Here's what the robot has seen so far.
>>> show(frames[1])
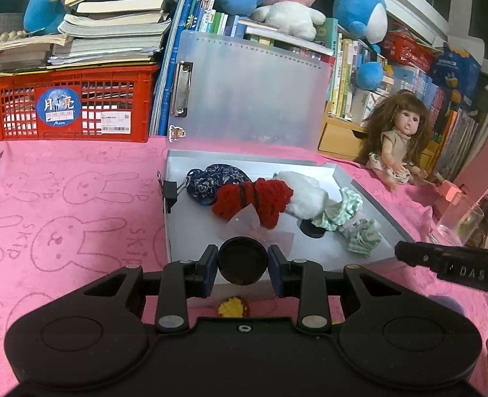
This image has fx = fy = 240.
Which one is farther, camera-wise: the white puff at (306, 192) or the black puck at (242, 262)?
The white puff, it's more distant.
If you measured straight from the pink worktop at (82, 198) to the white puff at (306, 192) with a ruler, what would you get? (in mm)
Roughly 282mm.
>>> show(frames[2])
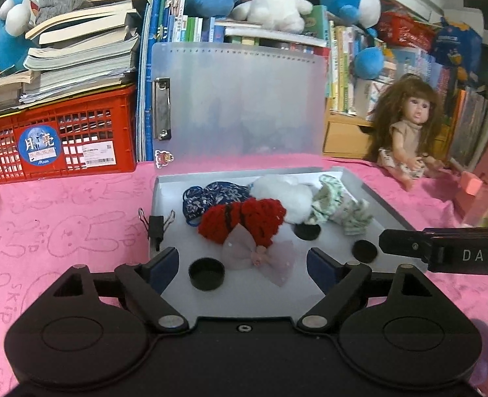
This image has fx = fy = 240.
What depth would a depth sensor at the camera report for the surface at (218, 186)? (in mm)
300mm, roughly.
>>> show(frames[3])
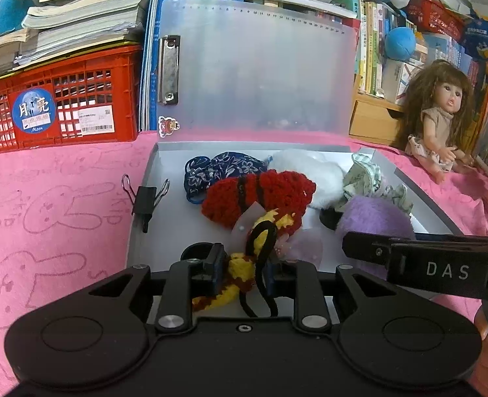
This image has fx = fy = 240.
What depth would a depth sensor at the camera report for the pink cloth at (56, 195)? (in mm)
Roughly 212mm.
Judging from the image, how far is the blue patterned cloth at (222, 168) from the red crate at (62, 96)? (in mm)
~288mm
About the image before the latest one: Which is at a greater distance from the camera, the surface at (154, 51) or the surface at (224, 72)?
the surface at (224, 72)
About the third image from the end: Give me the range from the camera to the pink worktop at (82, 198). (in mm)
I'd say 253mm.
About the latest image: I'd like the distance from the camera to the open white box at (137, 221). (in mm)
About 162mm.
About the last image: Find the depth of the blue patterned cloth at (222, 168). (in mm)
About 227mm from the camera.
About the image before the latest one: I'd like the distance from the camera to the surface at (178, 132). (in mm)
The depth is 375mm.
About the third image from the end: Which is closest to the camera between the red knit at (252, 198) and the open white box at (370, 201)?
The red knit is nearer the lens.
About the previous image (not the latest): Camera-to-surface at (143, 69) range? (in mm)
I'd say 330mm.
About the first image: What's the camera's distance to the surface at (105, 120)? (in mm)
Its depth is about 378mm.
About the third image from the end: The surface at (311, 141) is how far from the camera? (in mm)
514mm, roughly.
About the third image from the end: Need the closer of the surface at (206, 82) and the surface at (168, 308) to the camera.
Pretty sure it's the surface at (168, 308).
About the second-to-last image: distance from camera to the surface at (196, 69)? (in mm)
It's roughly 347mm from the lens.
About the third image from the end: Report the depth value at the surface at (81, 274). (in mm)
Around 173mm.
